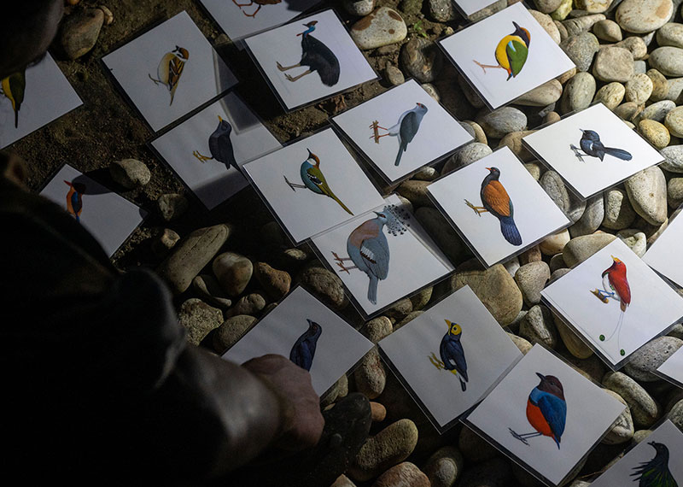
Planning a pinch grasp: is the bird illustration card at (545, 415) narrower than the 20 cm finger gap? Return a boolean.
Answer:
True
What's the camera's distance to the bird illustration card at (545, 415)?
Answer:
The depth is 102.4 cm.
